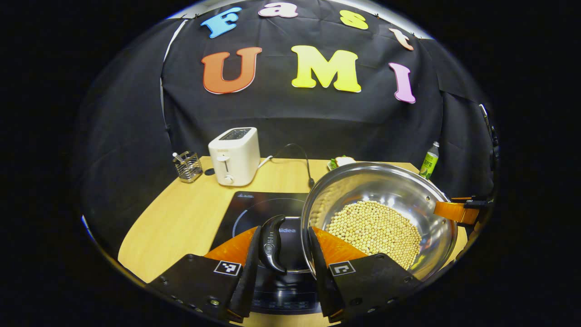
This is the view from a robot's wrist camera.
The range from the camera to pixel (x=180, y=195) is 13.9 in.
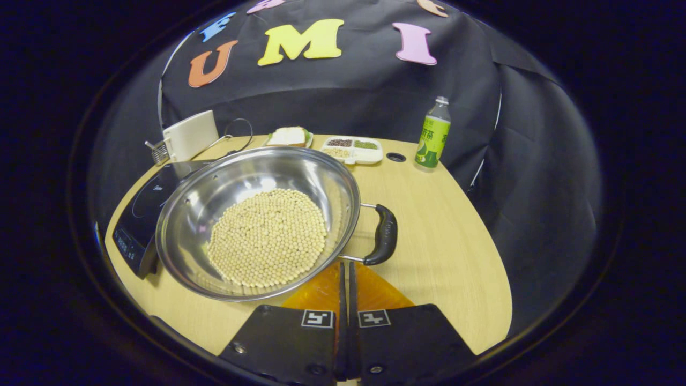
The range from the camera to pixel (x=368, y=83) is 21.5 in.
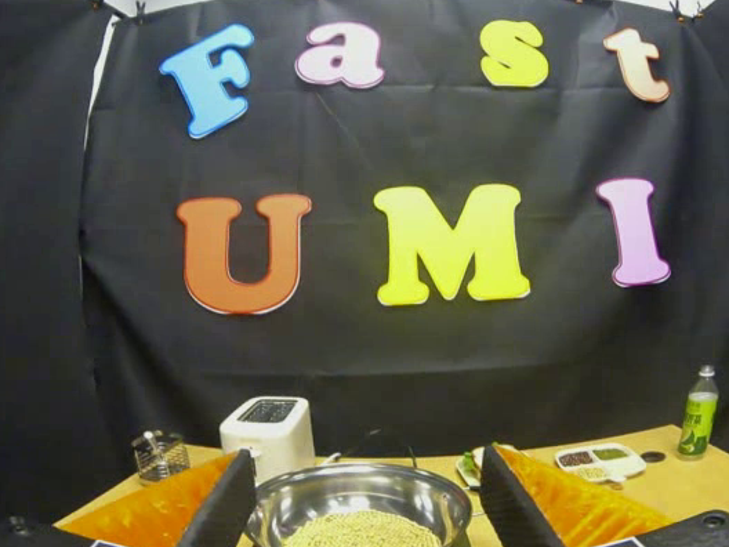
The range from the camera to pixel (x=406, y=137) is 39.7 in.
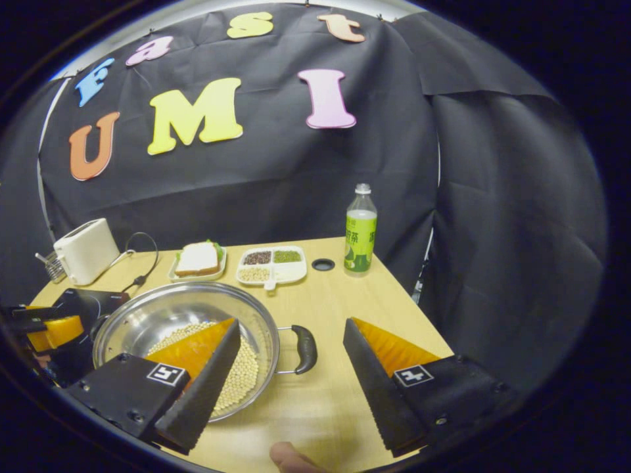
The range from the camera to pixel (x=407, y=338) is 11.0 in.
